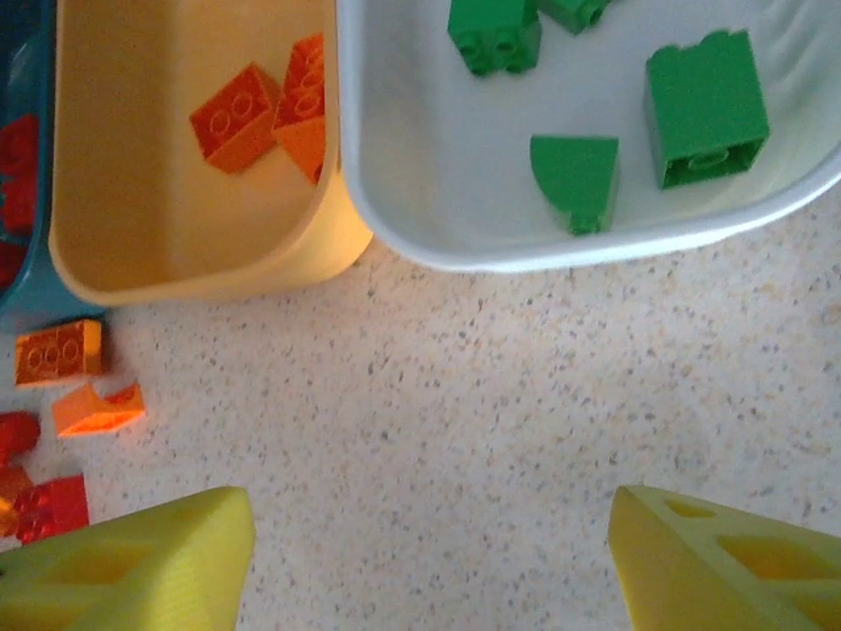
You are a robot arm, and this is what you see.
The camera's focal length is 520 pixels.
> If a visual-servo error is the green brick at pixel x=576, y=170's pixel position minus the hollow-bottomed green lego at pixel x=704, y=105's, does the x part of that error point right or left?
Left.
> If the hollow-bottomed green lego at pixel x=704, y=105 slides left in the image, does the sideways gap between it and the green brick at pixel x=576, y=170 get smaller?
Yes.
